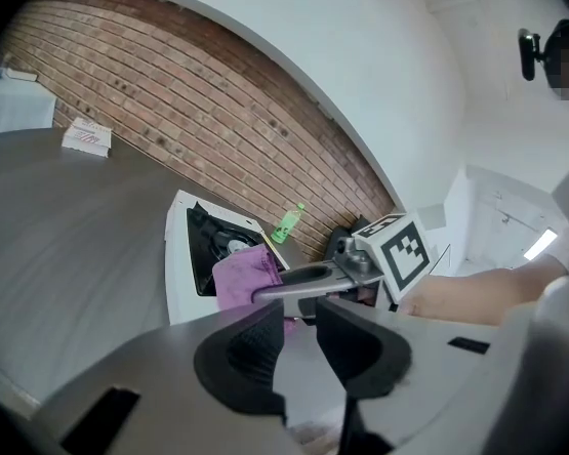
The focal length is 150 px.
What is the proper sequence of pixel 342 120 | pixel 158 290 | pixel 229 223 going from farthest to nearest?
pixel 342 120, pixel 229 223, pixel 158 290

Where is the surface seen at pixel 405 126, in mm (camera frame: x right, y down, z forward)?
(735, -628, 689)

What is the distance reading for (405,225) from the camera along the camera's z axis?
12.6 cm

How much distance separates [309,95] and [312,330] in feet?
3.173

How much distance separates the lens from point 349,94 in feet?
1.809

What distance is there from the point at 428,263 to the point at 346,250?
0.095m

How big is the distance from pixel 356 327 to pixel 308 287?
7.8 centimetres

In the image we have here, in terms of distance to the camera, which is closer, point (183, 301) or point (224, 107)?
point (183, 301)

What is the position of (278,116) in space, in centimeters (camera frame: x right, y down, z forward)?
(-3.7, -53.6, 65.3)

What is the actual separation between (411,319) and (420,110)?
133.2cm

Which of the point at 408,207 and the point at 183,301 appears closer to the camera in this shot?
the point at 183,301

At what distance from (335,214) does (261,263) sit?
0.933m

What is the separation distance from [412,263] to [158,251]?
397 millimetres

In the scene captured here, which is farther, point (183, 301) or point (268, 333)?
point (183, 301)

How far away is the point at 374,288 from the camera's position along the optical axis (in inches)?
4.87

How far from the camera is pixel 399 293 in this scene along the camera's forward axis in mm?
116

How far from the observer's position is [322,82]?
50.6 centimetres

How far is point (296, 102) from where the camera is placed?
640 mm

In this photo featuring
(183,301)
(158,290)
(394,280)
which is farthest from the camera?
(158,290)

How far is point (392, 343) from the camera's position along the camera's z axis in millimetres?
46

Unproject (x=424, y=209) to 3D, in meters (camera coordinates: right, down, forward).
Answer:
(1.111, -0.141, 0.954)

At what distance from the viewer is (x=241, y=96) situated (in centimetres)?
57.0

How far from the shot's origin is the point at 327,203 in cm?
94.7
